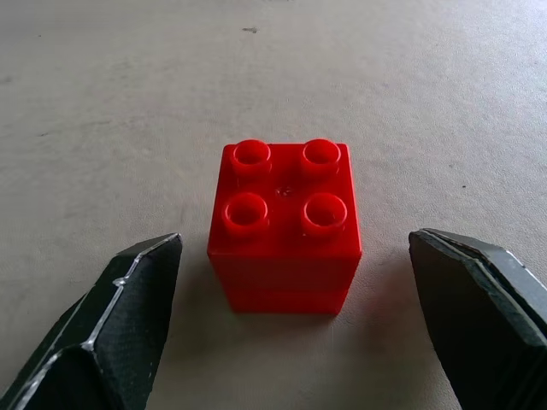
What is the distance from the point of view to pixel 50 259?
0.11 metres

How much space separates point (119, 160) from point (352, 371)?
11.0 cm

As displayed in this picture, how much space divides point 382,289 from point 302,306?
25 mm

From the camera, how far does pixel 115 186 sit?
124 mm

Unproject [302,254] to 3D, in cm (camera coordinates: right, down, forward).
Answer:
(0.7, 1.0, 7.2)

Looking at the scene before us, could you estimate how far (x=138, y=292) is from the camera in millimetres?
71

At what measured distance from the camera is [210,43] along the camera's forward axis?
17.3cm

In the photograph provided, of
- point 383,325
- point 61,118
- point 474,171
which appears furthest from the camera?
point 61,118

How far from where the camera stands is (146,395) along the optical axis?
73mm

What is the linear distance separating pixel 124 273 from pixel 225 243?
0.02 metres

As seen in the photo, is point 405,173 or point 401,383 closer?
point 401,383

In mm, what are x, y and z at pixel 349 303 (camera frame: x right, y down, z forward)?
(23, 28, 96)

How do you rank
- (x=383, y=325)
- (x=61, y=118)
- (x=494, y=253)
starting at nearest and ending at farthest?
(x=494, y=253) < (x=383, y=325) < (x=61, y=118)

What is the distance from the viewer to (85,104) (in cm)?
15.1

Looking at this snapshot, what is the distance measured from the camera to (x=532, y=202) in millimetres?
111

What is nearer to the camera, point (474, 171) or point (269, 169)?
point (269, 169)

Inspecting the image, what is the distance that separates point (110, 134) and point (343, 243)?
11.2 cm

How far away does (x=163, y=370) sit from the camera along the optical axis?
8.7cm

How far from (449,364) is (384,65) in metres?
0.13

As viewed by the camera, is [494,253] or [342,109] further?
[342,109]

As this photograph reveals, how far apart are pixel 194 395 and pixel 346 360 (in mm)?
40

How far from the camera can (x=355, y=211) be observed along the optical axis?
3.01 inches

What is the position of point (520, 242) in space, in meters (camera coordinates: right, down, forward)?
(0.077, 0.011, 0.103)
